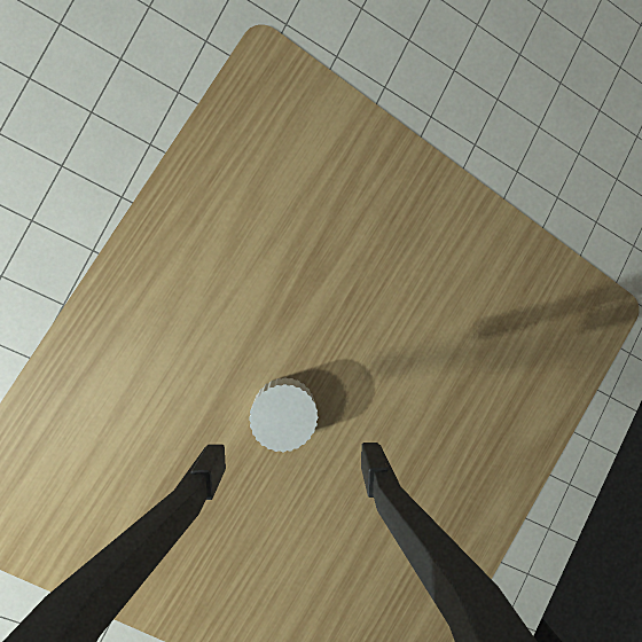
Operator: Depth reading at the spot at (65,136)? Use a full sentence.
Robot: Seen from the camera, the spot at (65,136) lies at a depth of 20.1 centimeters.
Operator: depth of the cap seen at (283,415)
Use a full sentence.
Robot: The depth of the cap seen at (283,415) is 20.0 centimeters.
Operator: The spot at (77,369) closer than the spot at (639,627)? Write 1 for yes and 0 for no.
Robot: 1
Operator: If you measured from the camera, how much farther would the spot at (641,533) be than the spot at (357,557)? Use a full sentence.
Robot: From the camera, the spot at (641,533) is more distant than the spot at (357,557) by 112.9 centimeters.
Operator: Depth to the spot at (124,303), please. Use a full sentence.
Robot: From where the picture was taken, the spot at (124,303) is about 20.7 centimeters away.
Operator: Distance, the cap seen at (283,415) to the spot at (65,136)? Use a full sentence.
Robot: The distance from the cap seen at (283,415) to the spot at (65,136) is 25.9 centimeters.
